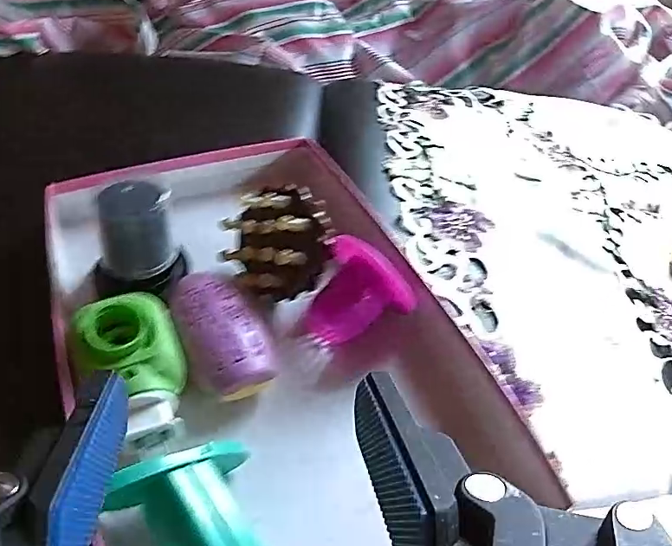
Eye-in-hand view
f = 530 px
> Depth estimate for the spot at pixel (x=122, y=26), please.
~57.1 centimetres
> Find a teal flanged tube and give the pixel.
(x=201, y=519)
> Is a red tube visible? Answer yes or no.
no
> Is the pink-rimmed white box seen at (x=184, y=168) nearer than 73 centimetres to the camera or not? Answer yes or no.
yes
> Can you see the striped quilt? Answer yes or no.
yes
